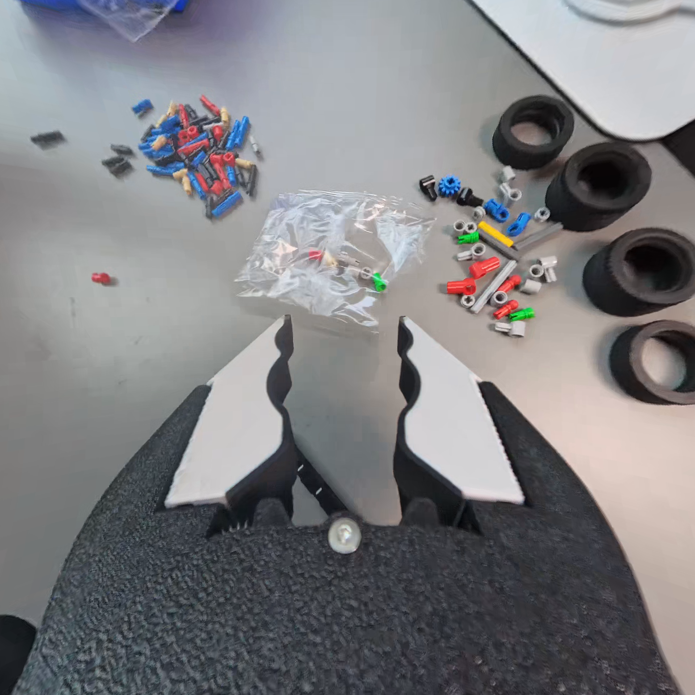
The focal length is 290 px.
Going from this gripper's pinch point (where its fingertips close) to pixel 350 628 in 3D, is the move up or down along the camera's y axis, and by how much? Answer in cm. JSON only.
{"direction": "down", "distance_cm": 5.4}

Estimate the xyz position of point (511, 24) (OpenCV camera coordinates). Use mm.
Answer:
(115, -227, 205)

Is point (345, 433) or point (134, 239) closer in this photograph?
point (345, 433)

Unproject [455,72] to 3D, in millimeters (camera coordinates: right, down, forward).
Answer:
(77, -195, 208)

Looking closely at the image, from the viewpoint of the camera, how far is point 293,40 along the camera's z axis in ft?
0.760

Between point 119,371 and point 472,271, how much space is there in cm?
23.9

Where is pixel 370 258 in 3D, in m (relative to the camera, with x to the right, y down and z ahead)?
(0.014, -0.057, 0.187)

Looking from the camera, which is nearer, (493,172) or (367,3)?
(493,172)

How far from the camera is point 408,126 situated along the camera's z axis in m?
0.204

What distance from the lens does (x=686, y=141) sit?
0.177 m

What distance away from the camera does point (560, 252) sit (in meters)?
0.174

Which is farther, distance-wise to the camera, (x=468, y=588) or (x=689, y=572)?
(x=689, y=572)

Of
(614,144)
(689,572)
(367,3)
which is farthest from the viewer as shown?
(367,3)

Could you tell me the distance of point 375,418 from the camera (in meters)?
0.170

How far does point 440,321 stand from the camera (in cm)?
17.6

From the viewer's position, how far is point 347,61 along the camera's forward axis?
8.72 inches

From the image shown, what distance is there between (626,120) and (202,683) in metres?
0.302

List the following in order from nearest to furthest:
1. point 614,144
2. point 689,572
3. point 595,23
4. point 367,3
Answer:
point 689,572 → point 614,144 → point 595,23 → point 367,3

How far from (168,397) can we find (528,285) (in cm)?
23.2

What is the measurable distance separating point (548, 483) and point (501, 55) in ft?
0.924

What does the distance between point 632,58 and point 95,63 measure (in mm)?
414

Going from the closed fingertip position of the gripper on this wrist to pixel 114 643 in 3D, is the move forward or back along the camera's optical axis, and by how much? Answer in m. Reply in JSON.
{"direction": "back", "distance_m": 0.113}

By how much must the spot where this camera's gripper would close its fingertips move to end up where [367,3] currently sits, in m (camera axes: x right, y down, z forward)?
(0.016, -0.257, 0.077)

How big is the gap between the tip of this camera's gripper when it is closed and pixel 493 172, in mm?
143

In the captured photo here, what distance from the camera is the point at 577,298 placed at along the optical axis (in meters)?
0.168

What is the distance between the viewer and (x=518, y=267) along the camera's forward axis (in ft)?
0.577

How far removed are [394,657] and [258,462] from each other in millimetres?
42
